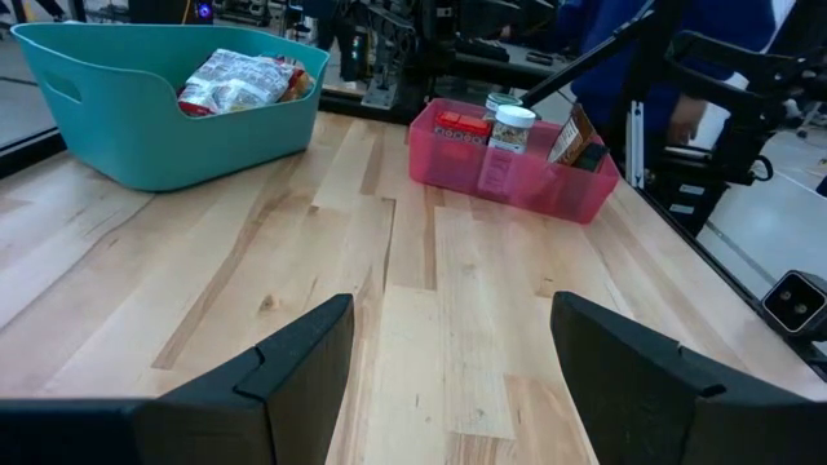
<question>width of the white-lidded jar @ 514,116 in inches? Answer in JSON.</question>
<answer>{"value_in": 1.5}</answer>
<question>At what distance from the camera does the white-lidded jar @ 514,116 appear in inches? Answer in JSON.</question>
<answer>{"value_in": 18.5}</answer>
